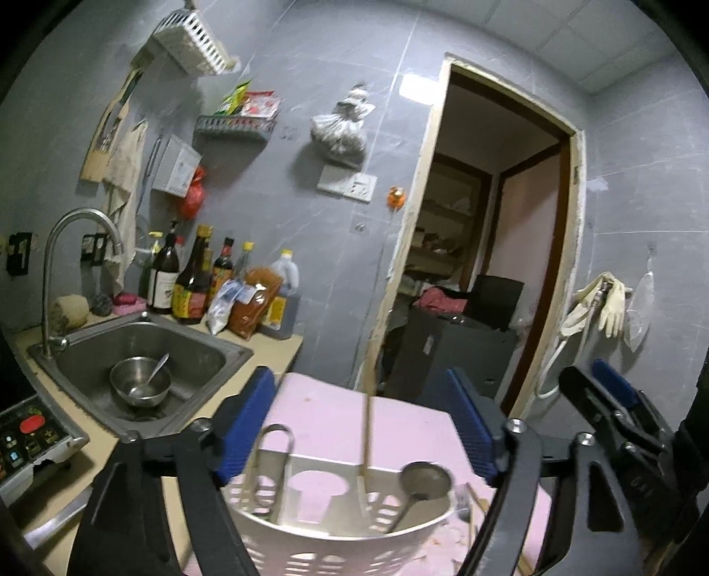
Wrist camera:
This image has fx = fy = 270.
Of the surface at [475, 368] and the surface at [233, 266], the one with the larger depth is the surface at [475, 368].
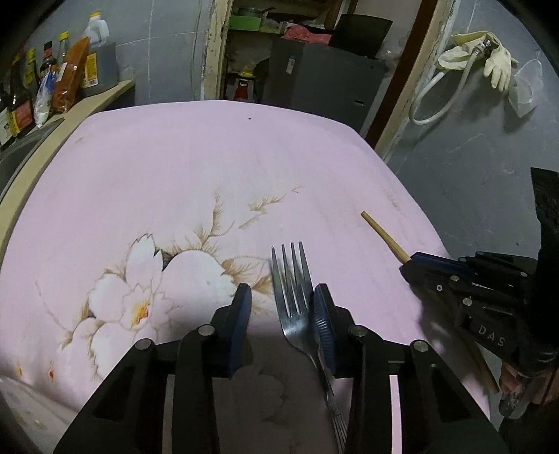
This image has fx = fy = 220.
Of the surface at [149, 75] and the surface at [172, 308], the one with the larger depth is the surface at [149, 75].
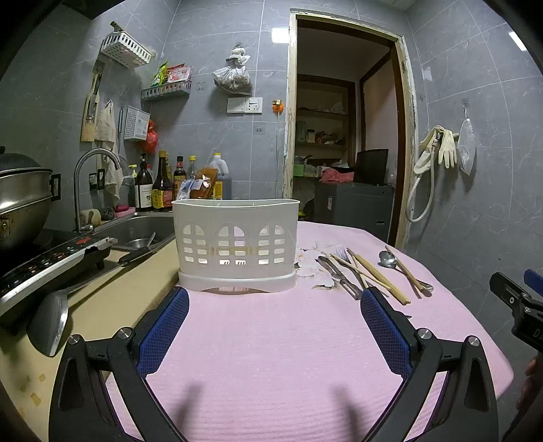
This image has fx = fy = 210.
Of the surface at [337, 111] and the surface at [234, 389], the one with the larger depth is the surface at [337, 111].
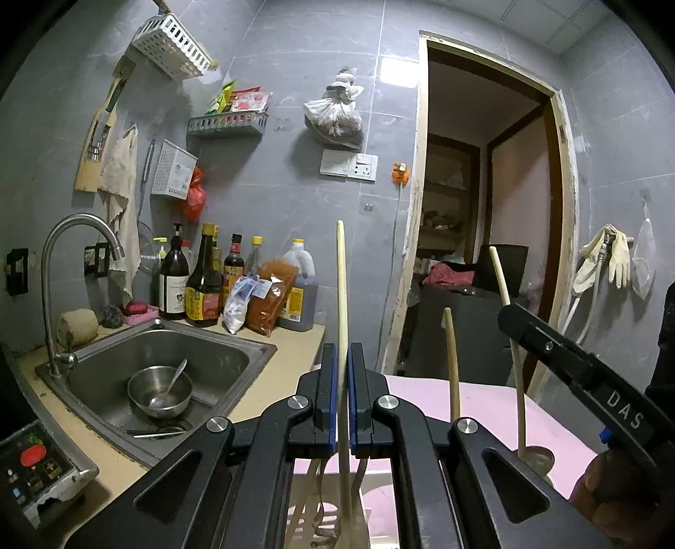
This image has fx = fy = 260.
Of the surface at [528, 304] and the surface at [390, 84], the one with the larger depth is the surface at [528, 304].
